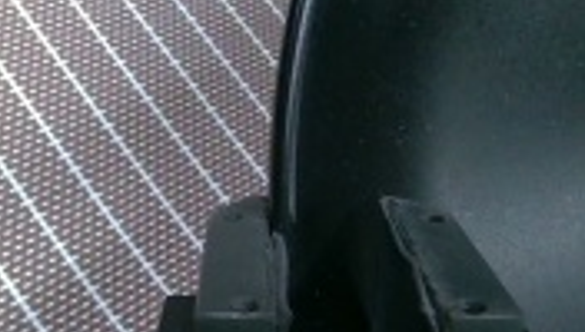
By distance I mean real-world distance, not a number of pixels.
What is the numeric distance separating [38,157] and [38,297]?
0.104ft

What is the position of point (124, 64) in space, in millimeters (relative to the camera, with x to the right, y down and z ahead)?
(-40, -24, 175)

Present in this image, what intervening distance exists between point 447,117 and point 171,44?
76 millimetres

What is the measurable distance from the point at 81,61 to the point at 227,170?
0.140ft

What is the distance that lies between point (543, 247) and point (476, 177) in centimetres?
2.4

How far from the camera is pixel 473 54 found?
5.60 inches

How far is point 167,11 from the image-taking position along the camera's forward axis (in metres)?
0.189

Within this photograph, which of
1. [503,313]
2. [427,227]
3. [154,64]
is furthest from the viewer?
[154,64]

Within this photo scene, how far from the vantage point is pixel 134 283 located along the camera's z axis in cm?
14.8

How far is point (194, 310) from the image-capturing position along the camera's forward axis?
0.088 m

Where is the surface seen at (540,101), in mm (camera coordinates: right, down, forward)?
(51, -13, 153)

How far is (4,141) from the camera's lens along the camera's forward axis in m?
0.152

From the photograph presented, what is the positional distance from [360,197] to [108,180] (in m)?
0.060

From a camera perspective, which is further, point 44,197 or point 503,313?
point 44,197

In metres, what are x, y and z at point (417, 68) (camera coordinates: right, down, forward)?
(0.023, -0.018, 0.135)

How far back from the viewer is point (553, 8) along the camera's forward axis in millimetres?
148

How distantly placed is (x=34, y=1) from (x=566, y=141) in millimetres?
126

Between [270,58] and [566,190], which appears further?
[270,58]

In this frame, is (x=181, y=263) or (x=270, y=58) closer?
(x=181, y=263)

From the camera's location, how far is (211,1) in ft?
0.645

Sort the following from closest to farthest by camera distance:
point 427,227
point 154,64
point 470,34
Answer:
point 427,227
point 470,34
point 154,64

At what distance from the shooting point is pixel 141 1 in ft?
0.613

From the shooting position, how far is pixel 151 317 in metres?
0.146
